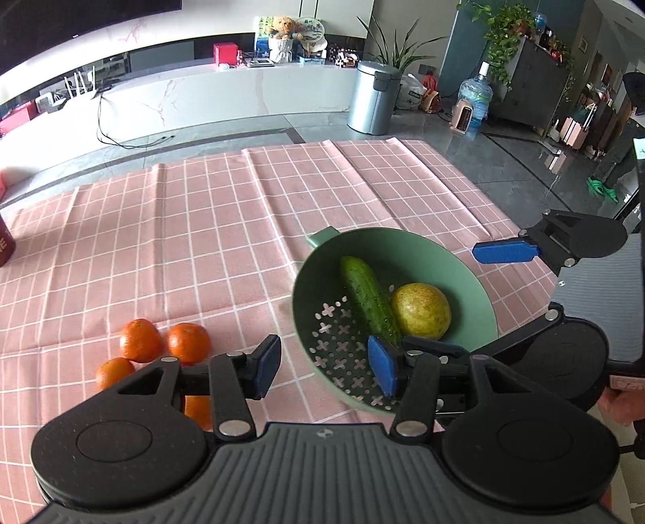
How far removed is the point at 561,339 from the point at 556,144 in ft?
13.480

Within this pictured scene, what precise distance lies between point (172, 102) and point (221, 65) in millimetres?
352

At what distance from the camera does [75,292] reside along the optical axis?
0.295 m

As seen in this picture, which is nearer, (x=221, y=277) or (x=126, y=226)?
(x=221, y=277)

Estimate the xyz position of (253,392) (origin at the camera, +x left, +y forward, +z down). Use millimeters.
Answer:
(25, 98, 43)

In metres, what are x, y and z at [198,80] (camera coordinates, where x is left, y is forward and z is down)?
(0.657, 1.255, -0.993)

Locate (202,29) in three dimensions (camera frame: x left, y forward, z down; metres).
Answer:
(0.699, 1.212, -1.377)

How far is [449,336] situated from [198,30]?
1906 mm

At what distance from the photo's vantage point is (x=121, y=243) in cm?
35.7

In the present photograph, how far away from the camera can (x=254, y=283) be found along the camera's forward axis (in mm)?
347

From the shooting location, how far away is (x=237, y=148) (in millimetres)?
1323

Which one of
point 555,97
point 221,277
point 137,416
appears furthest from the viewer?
point 555,97

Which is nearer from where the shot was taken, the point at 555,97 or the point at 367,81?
the point at 367,81

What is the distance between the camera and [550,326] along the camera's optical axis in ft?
0.375

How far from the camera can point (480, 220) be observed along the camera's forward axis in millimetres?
502

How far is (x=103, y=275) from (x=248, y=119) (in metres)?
1.516

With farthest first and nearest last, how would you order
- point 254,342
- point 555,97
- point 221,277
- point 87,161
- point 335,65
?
point 555,97 > point 335,65 > point 87,161 > point 221,277 > point 254,342

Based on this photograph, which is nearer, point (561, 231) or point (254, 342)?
point (561, 231)

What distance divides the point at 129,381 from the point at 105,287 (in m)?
0.324

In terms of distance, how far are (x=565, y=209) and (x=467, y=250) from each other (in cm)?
187.1

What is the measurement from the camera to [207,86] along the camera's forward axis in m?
1.310

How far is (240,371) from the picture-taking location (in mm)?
100

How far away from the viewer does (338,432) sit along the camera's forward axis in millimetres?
59
